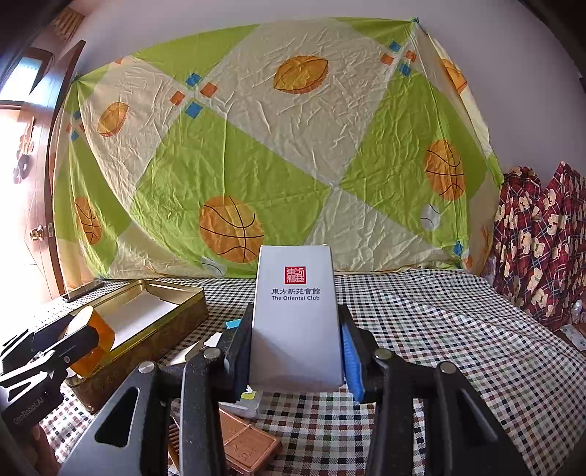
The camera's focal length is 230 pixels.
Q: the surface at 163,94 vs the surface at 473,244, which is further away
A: surface at 473,244
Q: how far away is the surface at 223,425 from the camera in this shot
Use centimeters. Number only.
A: 14.0
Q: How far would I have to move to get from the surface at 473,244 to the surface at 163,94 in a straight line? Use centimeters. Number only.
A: 94.2
